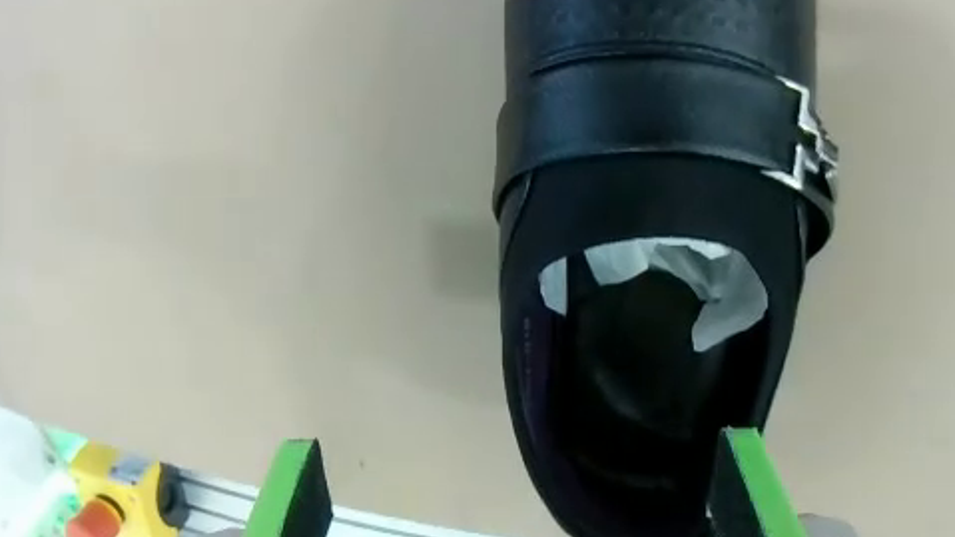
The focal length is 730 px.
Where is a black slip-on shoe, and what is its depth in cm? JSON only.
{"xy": [662, 10], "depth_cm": 14.5}
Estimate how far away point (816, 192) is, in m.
0.153
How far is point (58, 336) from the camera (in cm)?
30.8
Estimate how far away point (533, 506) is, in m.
0.293
